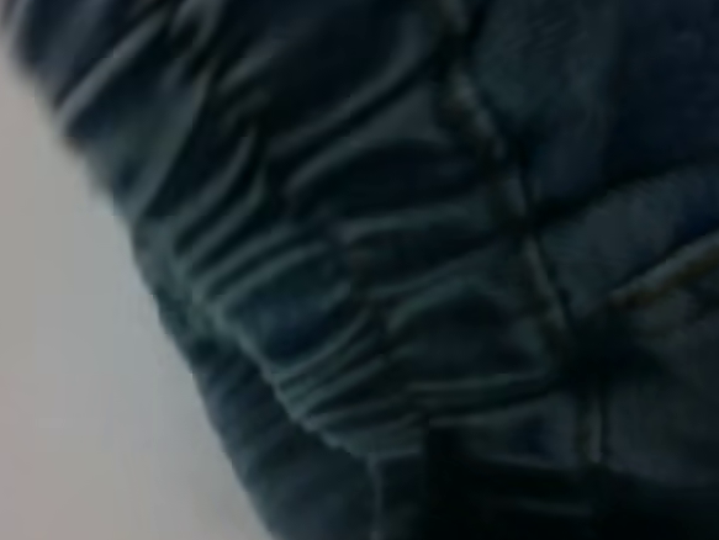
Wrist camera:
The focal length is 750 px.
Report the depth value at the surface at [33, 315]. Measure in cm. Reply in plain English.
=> Looks like 27.2 cm.
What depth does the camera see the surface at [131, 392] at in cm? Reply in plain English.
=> Around 27.1 cm.
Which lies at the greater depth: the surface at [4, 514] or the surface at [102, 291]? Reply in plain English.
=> Farther: the surface at [4, 514]
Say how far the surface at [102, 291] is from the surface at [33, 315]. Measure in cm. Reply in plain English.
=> 3.6 cm or so.
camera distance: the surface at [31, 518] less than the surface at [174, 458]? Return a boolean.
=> false
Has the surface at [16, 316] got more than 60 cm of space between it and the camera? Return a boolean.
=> false
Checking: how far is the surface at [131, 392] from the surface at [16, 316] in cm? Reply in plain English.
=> Roughly 5.2 cm.
